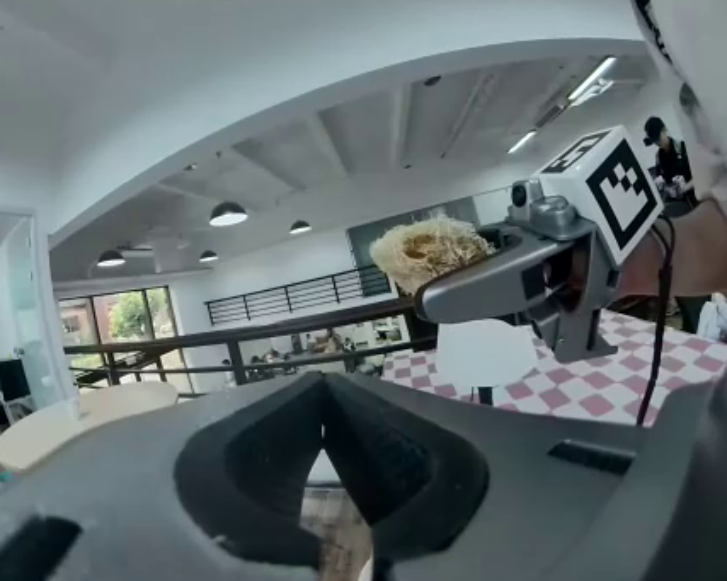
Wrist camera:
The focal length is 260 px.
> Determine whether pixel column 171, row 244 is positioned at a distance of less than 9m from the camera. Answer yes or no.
yes
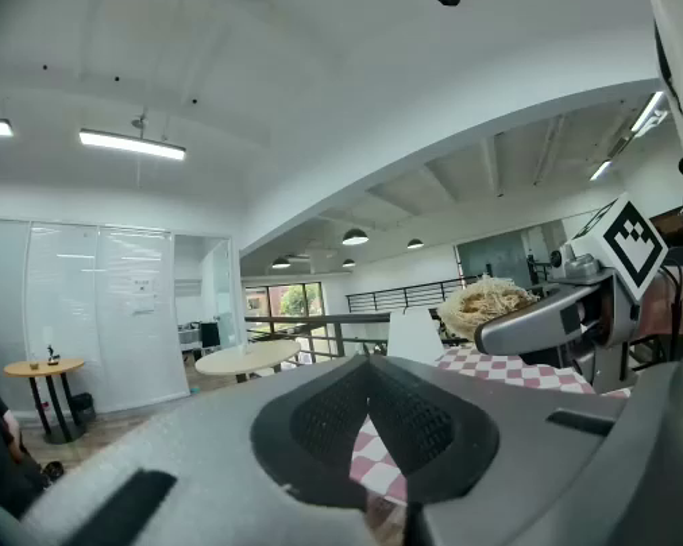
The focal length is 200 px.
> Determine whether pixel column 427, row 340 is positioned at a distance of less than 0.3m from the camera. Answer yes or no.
no
